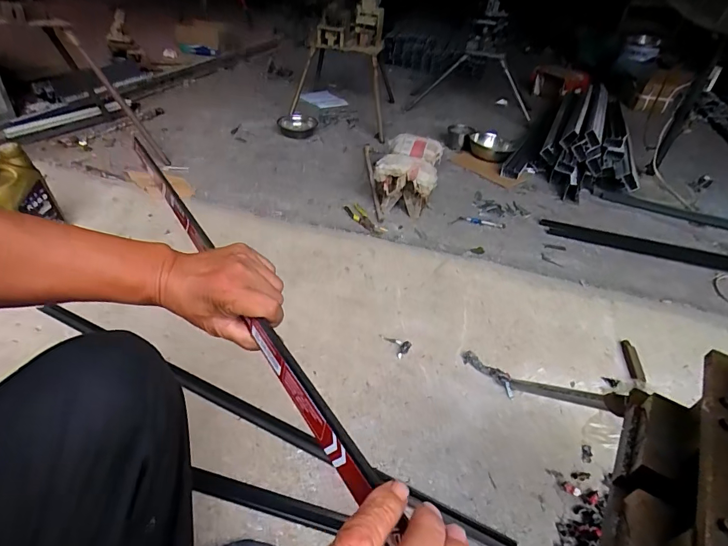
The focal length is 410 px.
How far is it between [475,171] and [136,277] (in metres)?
1.783

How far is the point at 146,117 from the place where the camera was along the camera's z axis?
229.4 cm

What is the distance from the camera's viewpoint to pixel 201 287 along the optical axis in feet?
1.321

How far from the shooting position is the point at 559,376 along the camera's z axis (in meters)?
0.984

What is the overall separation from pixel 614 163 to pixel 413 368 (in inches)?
62.23

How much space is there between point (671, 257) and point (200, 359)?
5.319 feet

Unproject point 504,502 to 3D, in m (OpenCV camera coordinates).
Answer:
(0.262, 0.426, 0.771)

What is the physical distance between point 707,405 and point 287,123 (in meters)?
2.137

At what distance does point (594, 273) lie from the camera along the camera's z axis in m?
1.346

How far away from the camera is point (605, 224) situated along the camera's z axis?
5.342ft

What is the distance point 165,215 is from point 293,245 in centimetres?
55.8

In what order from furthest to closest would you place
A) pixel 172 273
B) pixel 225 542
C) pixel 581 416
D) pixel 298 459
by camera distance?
pixel 581 416, pixel 298 459, pixel 225 542, pixel 172 273

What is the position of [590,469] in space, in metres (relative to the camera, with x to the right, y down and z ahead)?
(0.452, 0.391, 0.827)

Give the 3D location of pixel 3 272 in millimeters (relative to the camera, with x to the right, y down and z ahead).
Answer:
(-306, -1, 352)

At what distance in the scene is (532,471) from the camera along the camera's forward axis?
2.700 ft

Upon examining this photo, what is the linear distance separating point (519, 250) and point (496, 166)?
682mm

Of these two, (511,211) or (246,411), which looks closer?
(246,411)

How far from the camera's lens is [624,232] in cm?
159.8

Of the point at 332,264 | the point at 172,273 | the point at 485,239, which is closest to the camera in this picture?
the point at 172,273

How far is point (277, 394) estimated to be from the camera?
0.916m

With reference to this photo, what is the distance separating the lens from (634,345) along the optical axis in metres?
1.054

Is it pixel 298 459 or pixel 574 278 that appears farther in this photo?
pixel 574 278

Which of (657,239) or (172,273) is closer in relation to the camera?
(172,273)
